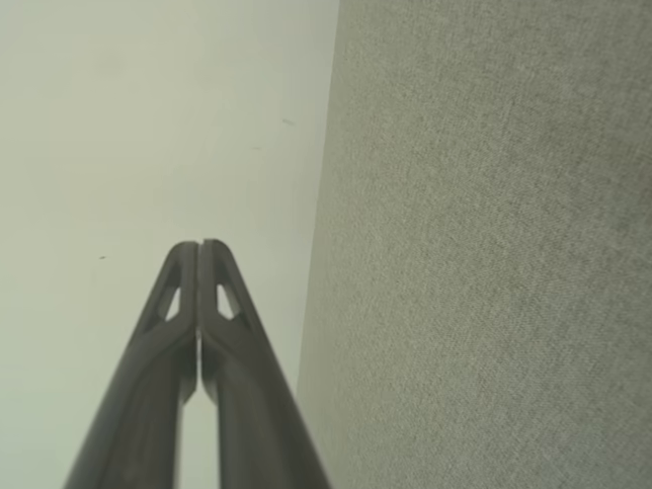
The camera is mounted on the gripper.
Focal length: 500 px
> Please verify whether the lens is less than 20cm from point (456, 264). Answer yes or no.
No.
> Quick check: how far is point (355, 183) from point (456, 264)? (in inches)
~5.3in.
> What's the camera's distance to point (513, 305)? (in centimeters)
~20.6cm.
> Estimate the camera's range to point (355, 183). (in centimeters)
~36.1cm.
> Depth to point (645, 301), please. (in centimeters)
~15.8cm.
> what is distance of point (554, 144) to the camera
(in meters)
~0.184m.
